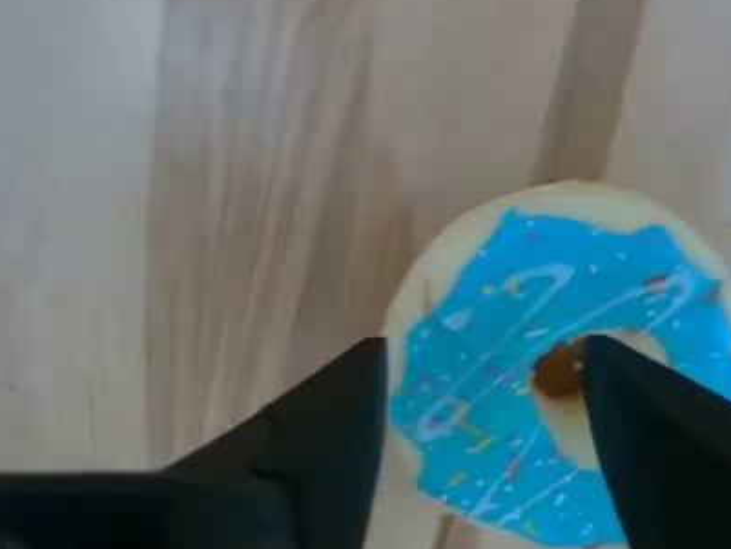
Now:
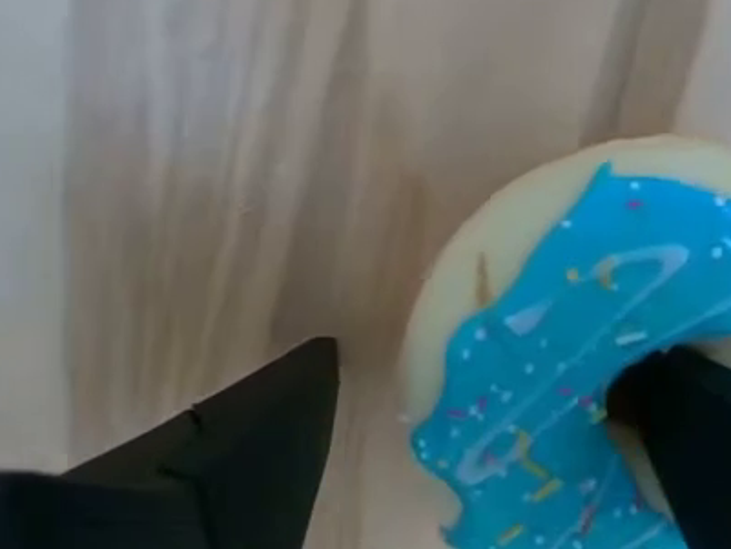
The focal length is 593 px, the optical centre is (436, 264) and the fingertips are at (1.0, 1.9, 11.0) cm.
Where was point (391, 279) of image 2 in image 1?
[385, 284]
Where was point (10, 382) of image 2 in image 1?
[104, 357]
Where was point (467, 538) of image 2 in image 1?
[428, 482]
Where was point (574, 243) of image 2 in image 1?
[489, 266]
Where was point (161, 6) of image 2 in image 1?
[220, 82]
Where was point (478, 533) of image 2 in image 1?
[435, 478]
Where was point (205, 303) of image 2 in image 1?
[247, 300]
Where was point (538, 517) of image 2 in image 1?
[478, 465]
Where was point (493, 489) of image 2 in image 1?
[442, 445]
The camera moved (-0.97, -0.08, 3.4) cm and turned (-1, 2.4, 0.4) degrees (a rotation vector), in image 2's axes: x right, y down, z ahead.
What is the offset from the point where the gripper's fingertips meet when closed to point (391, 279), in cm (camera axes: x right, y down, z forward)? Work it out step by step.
Match in image 1: (385, 284)
Lens distortion: small
With the camera's turn undone = (385, 284) rotated by (1, -2.4, -0.4) degrees = (360, 274)
Disparity in x = 360 - 391 = -31 px
Pixels from centre = 360 - 436 = -76 px
Depth = (focal length * move right - pixels from centre * move ahead) / disparity = (593 * (-0.97) - (-76) * 3.4) / (-31) = (-575.21 - (-258.4)) / (-31) = -316.81 / (-31) = 10.2 cm
Right of the camera = (x - centre x) * depth / focal length = (391 - 436) * 10.2 / 593 = -0.8 cm
Down from the camera = (y - centre y) * depth / focal length = (279 - 264) * 10.2 / 593 = 0.3 cm
Offset = (right, down, depth) - fingertips = (-0.8, 0.3, 10.2) - (1.0, 1.9, 11.0) = (-1.8, -1.6, -0.8) cm
Between the fingers? no
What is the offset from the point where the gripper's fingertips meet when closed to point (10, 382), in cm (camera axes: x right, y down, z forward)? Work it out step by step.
Match in image 1: (104, 357)
Lens distortion: small
With the camera's turn undone = (104, 357) rotated by (1, -2.4, -0.4) degrees = (72, 351)
Disparity in x = 72 - 10 = 62 px
Pixels from centre = 72 - 436 = -364 px
Depth = (focal length * move right - pixels from centre * move ahead) / disparity = (593 * (-0.97) - (-364) * 3.4) / 62 = (-575.21 - (-1237.6)) / 62 = 662.39 / 62 = 10.7 cm
Right of the camera = (x - centre x) * depth / focal length = (10 - 436) * 10.7 / 593 = -7.7 cm
Down from the camera = (y - centre y) * depth / focal length = (382 - 264) * 10.7 / 593 = 2.1 cm
Offset = (right, down, depth) - fingertips = (-7.7, 2.1, 10.7) - (1.0, 1.9, 11.0) = (-8.7, 0.2, -0.3) cm
Between the fingers? no
